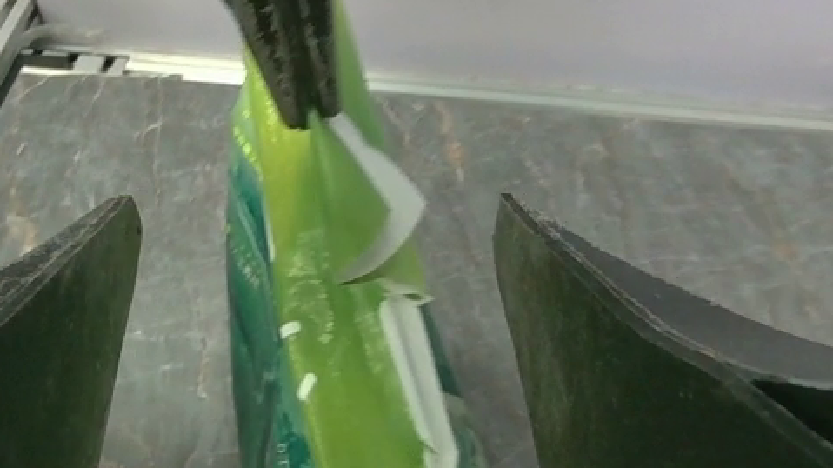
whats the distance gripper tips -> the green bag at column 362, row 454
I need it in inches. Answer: 3.3
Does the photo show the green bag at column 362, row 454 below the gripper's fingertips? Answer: yes
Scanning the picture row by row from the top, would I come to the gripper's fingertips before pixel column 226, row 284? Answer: yes
